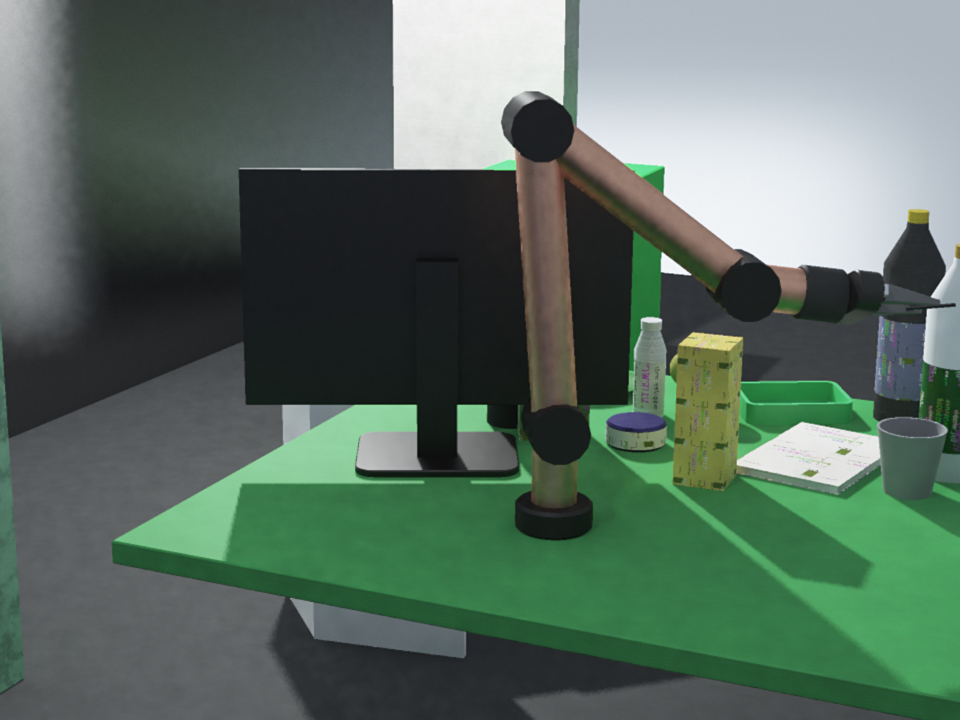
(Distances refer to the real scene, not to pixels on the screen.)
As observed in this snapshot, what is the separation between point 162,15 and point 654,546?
3921 millimetres

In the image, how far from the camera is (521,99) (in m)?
2.00

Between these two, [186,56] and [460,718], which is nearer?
[460,718]

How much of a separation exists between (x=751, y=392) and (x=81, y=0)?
3209 mm

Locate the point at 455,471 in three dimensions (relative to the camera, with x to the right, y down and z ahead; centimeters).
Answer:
(-3.2, 14.8, 231.3)

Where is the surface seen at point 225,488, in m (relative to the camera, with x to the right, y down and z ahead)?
(-0.330, 0.167, 2.268)

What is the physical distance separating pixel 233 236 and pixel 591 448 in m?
3.83

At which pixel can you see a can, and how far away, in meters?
[636,432], 2.409 meters

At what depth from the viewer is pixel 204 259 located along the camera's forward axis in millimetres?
5948

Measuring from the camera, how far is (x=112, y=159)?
5.43m

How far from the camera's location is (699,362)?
2.24m

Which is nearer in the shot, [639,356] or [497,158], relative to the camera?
[639,356]

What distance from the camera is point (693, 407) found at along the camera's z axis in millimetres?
2256

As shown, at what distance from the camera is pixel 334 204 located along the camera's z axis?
7.530 feet

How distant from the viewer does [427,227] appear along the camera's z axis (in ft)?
7.57

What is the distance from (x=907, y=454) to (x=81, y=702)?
1952mm

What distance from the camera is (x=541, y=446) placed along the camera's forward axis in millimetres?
2069

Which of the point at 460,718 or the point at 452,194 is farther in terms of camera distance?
the point at 460,718
